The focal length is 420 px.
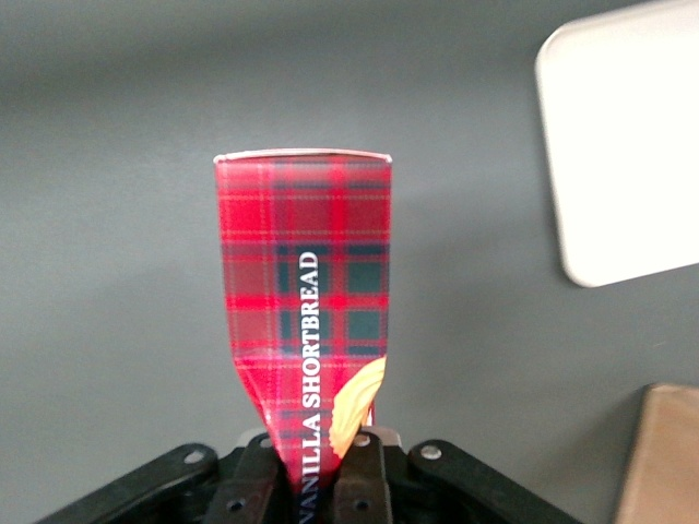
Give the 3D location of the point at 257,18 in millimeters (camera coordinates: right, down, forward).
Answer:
(-91, -240, 404)

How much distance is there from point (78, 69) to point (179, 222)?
0.560 ft

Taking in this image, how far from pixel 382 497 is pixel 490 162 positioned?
408 millimetres

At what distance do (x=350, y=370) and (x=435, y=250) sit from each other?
35.8 cm

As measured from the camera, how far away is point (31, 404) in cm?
46.8

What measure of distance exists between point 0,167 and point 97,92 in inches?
4.92

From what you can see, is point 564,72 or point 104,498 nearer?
point 104,498

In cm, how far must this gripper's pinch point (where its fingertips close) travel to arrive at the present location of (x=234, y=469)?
5.7

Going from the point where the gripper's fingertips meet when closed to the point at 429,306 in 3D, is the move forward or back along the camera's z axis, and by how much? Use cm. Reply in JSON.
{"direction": "forward", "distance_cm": 30.1}

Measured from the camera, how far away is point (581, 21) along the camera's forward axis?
41.3 cm

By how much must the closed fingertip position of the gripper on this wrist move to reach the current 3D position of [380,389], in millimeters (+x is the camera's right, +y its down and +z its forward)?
(44, 85, 316)

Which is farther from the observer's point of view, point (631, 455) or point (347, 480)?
point (631, 455)

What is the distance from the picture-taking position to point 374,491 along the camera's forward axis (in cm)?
8.8

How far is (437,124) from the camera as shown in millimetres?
429

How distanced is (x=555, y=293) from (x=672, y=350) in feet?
0.524

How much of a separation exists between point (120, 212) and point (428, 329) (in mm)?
348

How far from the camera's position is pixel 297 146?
0.428m

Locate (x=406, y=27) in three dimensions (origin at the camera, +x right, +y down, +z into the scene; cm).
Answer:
(5.3, -23.4, 41.0)

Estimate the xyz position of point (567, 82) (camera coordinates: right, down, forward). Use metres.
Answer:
(0.215, -0.186, 0.422)

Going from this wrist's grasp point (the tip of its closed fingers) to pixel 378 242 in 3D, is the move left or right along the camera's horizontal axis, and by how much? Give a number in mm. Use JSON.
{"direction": "right", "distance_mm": 18}

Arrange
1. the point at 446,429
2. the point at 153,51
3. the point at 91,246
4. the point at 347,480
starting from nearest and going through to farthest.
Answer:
1. the point at 347,480
2. the point at 153,51
3. the point at 91,246
4. the point at 446,429

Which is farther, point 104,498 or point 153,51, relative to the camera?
point 153,51

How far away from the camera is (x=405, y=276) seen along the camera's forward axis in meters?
0.457

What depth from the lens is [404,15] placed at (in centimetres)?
40.8

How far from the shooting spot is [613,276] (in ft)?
1.516

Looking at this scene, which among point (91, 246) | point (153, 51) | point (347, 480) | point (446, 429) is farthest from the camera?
point (446, 429)

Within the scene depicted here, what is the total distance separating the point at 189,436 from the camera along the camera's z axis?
0.483 meters
